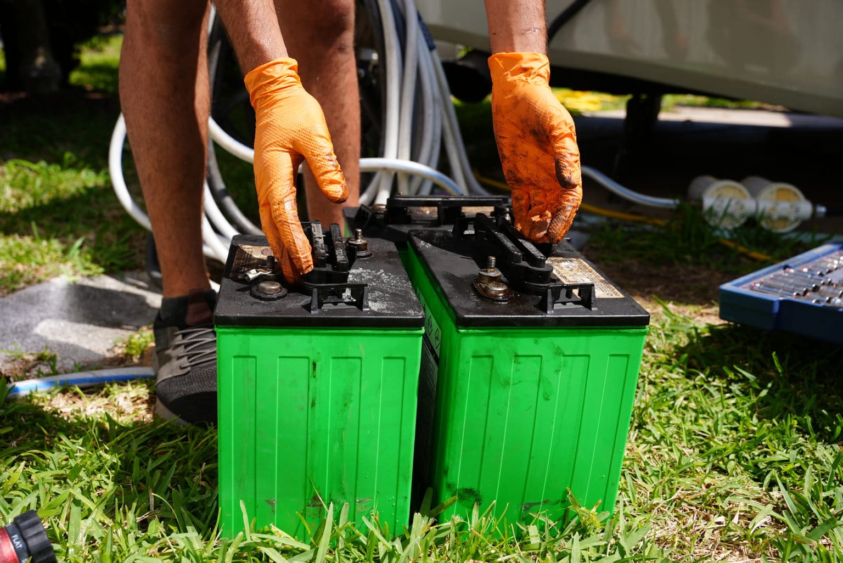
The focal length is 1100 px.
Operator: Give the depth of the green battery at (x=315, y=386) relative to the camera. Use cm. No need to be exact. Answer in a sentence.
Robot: From where the picture was taken, the green battery at (x=315, y=386) is about 93 cm away.
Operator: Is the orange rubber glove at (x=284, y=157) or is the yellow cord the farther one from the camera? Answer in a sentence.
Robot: Seen from the camera, of the orange rubber glove at (x=284, y=157) and the yellow cord the further one is the yellow cord.
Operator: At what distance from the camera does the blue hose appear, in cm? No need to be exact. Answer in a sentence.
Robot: The blue hose lies at roughly 125 cm from the camera.
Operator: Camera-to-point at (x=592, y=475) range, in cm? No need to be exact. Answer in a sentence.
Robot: From the viewpoint of this photo, the point at (x=592, y=475) is 101 cm away.
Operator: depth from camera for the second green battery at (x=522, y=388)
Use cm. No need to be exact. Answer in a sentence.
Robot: The distance from the camera to the second green battery at (x=522, y=388) is 96 cm.
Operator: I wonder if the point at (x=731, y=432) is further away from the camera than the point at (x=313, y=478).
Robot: Yes.
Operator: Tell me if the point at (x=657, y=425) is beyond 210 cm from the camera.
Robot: No.
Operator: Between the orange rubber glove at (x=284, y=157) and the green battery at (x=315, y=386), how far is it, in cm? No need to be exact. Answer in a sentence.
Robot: The orange rubber glove at (x=284, y=157) lies at a distance from the green battery at (x=315, y=386) of about 22 cm.
